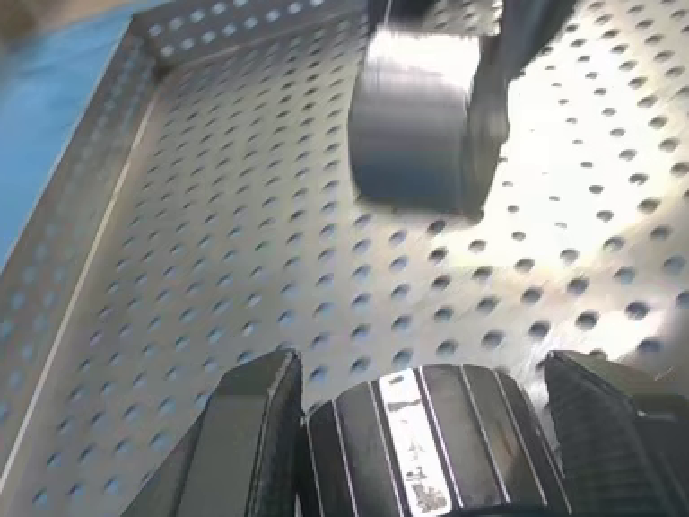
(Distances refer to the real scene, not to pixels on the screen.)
How far off is the point at (445, 410) from the point at (205, 124)?
approx. 31.0 centimetres
What's the depth to the point at (442, 210)?
approx. 12.4 centimetres
What distance is the point at (469, 113) from the camera at?
approx. 11.5 centimetres
Is the point at (445, 410) more in the foreground than the point at (205, 124)? (yes/no)
yes
Given 40 centimetres, is the point at (585, 275) nearer the camera than that? (yes/no)
yes
Depth to the point at (20, 313), please.
approx. 27.5 centimetres
The point at (567, 415) — depth?
approx. 9.6 centimetres
